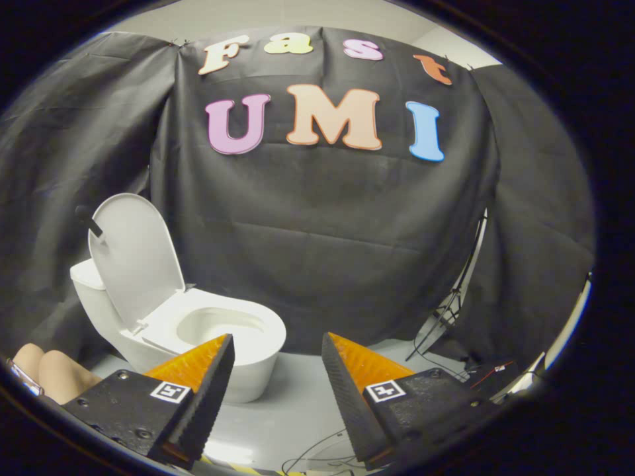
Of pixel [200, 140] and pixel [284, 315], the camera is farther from pixel [284, 315].
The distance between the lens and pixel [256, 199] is 64.0 cm.
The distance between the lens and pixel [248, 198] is 63.9 cm.
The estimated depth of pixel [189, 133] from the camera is 57.0 cm.
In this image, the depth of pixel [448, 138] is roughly 55.2 cm.
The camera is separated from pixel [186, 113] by 54.5 cm.
